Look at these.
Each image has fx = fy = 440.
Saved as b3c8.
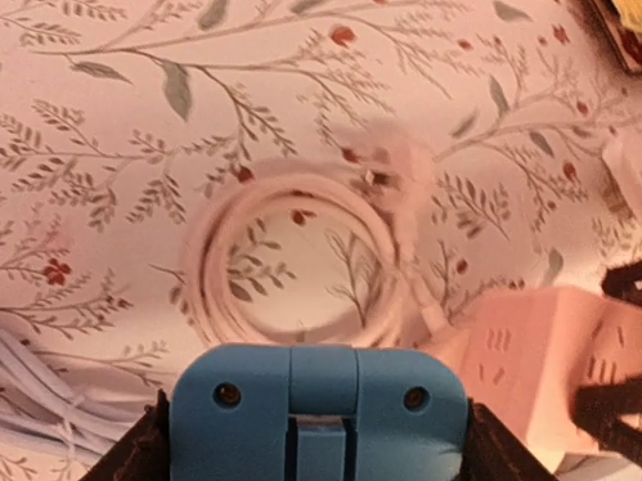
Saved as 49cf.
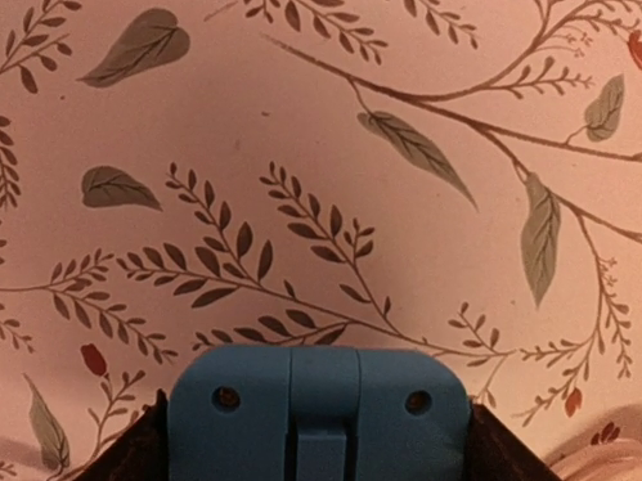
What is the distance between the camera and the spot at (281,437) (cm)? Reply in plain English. Measured from the camera, the spot at (281,437) is 8.7 centimetres away.
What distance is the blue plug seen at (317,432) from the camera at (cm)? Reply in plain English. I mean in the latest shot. The camera depth at the blue plug seen at (317,432) is 8.9 centimetres.
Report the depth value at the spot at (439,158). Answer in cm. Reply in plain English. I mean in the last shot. From the lens, the spot at (439,158) is about 11.7 centimetres away.
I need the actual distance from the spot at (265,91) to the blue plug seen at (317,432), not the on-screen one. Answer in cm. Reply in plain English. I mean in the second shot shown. Measured in 3D, the distance from the spot at (265,91) to the blue plug seen at (317,432) is 8.4 centimetres.
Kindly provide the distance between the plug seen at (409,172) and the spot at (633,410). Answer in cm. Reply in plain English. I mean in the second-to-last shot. Straight-line distance, the plug seen at (409,172) to the spot at (633,410): 15.9 centimetres.
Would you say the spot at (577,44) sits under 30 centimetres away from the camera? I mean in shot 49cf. yes
